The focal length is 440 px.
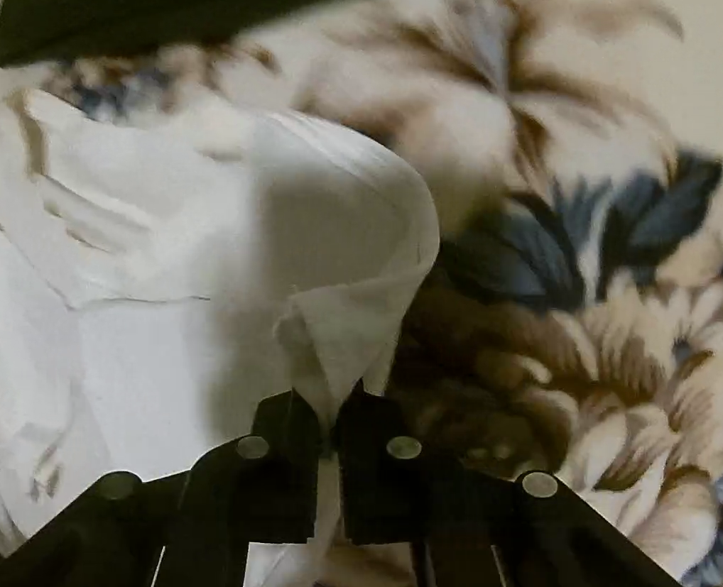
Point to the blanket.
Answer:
(648,191)

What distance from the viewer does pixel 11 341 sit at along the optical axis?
0.202m

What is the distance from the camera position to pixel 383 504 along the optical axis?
3.10 inches

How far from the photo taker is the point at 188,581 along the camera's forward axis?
51 mm

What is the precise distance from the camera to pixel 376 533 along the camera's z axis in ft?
0.246

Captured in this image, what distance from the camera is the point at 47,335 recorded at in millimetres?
195

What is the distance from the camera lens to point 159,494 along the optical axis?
2.88 inches
